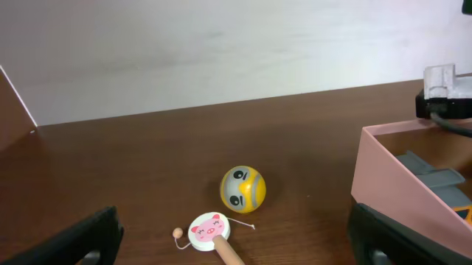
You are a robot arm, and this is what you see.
Measured against the claw, the pig-faced rattle drum at (209, 229) lies left.
Measured in the wrist cam image, the pig-faced rattle drum at (209, 229)'s vertical distance from the end effector's aim line is 15 centimeters down.
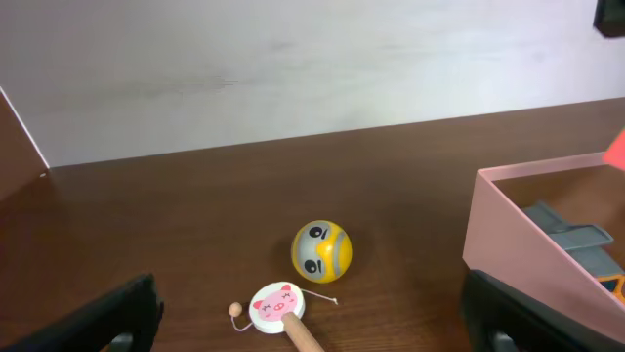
Measured against the claw, the pig-faced rattle drum at (276, 306) lies left.
Measured in the wrist cam image, the pig-faced rattle drum at (276, 306)'s vertical distance from the end effector's aim line is 15 centimeters down.
